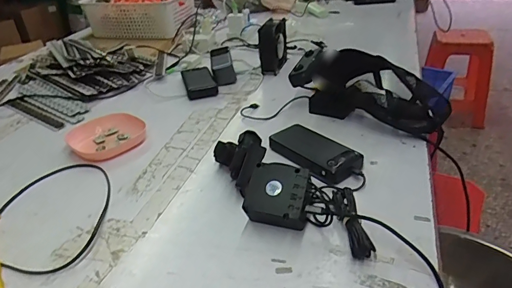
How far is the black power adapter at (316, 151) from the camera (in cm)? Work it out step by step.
Edges: (272, 135), (354, 173)
Real size ≈ 15.2 cm
Apparent size = √((354 - 272)² + (173 - 135)²) = 90 px
Focal length ≈ 390 px
Depth = focal length × real size / apparent size = 390 × 15.2 / 90 = 65.9 cm
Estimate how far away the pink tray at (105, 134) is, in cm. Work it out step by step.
Edges: (72, 151), (144, 121)
Real size ≈ 15.1 cm
Apparent size = √((144 - 72)² + (151 - 121)²) = 78 px
Depth = focal length × real size / apparent size = 390 × 15.1 / 78 = 75.5 cm
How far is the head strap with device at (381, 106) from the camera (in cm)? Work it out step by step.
Edges: (289, 72), (451, 105)
Real size ≈ 31.6 cm
Apparent size = √((451 - 289)² + (105 - 72)²) = 165 px
Depth = focal length × real size / apparent size = 390 × 31.6 / 165 = 74.7 cm
